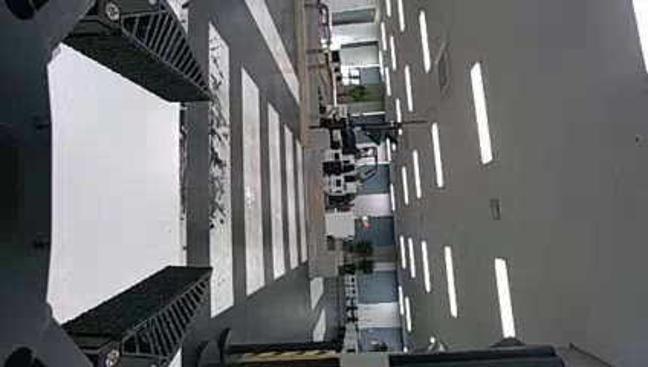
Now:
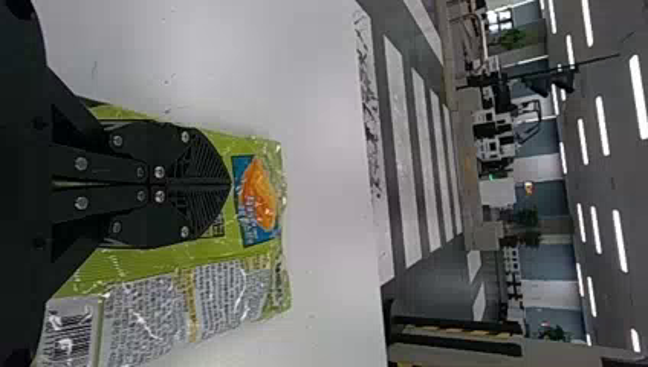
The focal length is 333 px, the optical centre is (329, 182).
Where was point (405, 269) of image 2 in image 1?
[246, 297]
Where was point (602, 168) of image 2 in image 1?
[417, 208]
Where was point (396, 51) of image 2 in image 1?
[253, 84]
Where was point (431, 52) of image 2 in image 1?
[289, 92]
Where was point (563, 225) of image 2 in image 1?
[390, 254]
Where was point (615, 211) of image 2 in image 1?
[423, 242]
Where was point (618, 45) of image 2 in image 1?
[426, 114]
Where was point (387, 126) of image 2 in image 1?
[237, 153]
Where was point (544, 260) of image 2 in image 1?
[376, 285]
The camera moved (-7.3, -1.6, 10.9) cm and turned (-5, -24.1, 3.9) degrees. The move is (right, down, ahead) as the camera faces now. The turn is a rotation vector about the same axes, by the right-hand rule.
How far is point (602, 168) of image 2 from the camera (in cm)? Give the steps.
Match in image 1: (417, 208)
Lens distortion: small
Corrected for the turn = (417, 208) rotated by (5, 24.1, -3.9) degrees = (598, 168)
Shift in x = 598 - 602 = -4 px, too small to triangulate
Depth ~ 729.5 cm
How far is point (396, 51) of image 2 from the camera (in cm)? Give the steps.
Match in image 1: (253, 84)
Lens distortion: small
Corrected for the turn = (253, 84) rotated by (5, 24.1, -3.9) degrees = (387, 53)
Shift in x = 387 - 396 = -9 px, too small to triangulate
Depth ~ 355.8 cm
